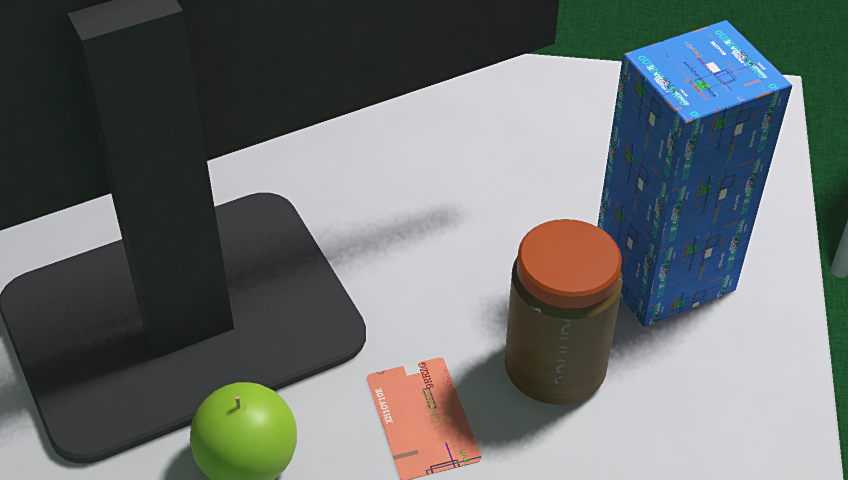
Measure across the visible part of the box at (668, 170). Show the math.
Actual size ≈ 10.2 cm
Endpoints: (607, 161), (764, 185)
Apparent size = √((764 - 607)² + (185 - 161)²) = 159 px
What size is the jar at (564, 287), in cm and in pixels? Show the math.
Actual size ≈ 12.3 cm
Endpoints: (546, 402), (576, 220)
Apparent size = √((576 - 546)² + (402 - 220)²) = 184 px
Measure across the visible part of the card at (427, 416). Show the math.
Actual size ≈ 5.4 cm
Endpoints: (384, 431), (461, 405)
Apparent size = √((461 - 384)² + (431 - 405)²) = 81 px
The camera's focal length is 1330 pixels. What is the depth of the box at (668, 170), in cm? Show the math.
Distance = focal length × actual size / apparent size = 1330 × 10.2 / 159 = 85.3 cm
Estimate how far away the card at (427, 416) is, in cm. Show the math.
Distance = focal length × actual size / apparent size = 1330 × 5.4 / 81 = 88.7 cm
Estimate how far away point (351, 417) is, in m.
0.866
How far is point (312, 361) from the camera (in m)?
0.884
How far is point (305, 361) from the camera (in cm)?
88.4
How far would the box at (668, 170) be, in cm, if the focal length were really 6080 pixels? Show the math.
Distance = focal length × actual size / apparent size = 6080 × 10.2 / 159 = 390.0 cm
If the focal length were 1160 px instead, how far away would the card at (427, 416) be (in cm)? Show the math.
Distance = focal length × actual size / apparent size = 1160 × 5.4 / 81 = 77.3 cm
